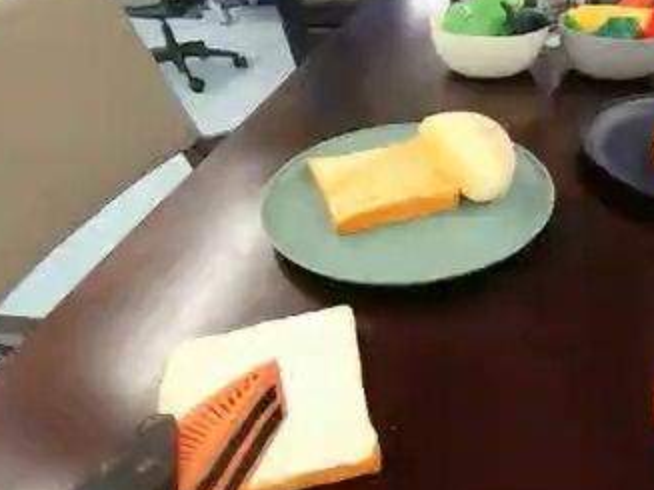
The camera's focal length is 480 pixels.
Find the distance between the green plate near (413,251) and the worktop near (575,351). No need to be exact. Somewhere around 6in.
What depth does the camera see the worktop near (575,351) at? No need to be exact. 11in from the camera.
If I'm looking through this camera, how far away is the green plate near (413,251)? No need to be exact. The green plate near (413,251) sits about 15in away.
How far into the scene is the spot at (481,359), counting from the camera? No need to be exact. Estimated at 11in.
